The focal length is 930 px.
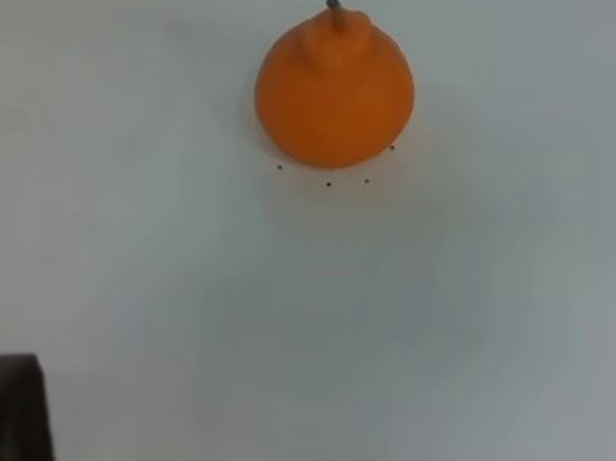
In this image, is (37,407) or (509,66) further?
(509,66)

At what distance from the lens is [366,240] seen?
1.508 feet

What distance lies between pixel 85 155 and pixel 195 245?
0.268 feet

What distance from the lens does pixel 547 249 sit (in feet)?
1.507

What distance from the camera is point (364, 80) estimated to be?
1.510ft

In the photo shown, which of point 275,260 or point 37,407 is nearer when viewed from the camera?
point 37,407

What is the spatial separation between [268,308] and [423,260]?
8.0 cm

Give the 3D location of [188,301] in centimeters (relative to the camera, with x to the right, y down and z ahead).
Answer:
(-5.4, 3.2, 43.3)

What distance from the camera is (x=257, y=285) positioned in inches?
17.33

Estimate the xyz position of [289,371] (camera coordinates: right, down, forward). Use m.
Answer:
(-0.008, 0.061, 0.411)

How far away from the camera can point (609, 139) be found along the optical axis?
50.7 centimetres

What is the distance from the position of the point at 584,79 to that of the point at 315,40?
17.8 cm

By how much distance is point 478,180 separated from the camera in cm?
48.6

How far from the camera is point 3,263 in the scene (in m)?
0.441

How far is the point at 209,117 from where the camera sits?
50.7 centimetres

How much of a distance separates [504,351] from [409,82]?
0.154m

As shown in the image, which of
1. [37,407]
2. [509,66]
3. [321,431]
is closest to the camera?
[37,407]

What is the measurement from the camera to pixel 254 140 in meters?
0.498

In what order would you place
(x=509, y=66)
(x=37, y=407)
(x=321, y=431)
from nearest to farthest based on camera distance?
(x=37, y=407), (x=321, y=431), (x=509, y=66)

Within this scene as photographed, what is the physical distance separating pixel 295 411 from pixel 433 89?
21.6 cm

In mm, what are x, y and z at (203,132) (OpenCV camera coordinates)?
(-56, -52, 499)

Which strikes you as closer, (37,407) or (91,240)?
(37,407)

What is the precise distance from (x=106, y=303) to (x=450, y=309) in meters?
0.156
